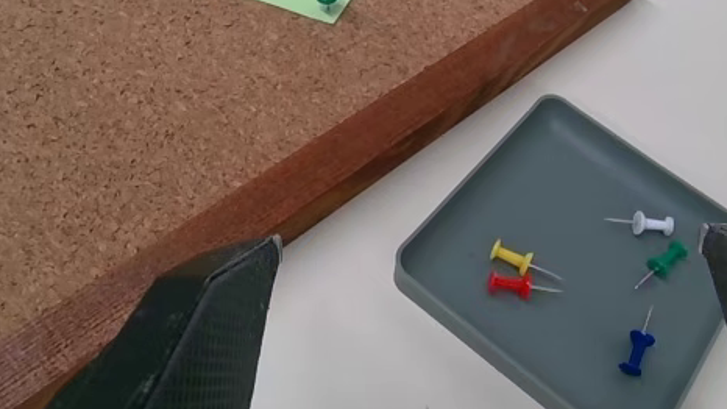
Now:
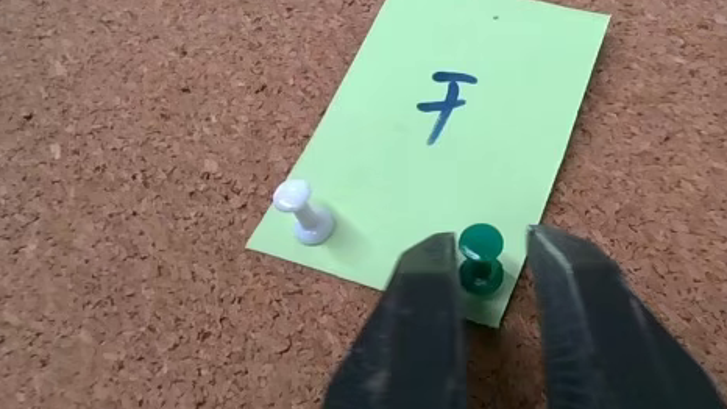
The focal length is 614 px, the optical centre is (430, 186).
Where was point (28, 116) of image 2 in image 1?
out of view
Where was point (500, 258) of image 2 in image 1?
out of view
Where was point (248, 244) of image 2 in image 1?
out of view
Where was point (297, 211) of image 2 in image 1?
out of view
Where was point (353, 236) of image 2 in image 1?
out of view
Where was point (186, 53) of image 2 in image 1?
out of view
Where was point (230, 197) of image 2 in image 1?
out of view
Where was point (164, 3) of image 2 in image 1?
out of view
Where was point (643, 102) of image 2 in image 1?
out of view
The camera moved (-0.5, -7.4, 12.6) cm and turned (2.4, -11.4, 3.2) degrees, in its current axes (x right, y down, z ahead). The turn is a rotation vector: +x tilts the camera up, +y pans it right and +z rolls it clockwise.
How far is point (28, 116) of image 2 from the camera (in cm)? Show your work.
Match in image 1: out of view, so can't triangulate
Estimated depth ≈ 13.9 cm
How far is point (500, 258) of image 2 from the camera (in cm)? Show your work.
Match in image 1: out of view, so can't triangulate
Estimated depth ≈ 11.1 cm
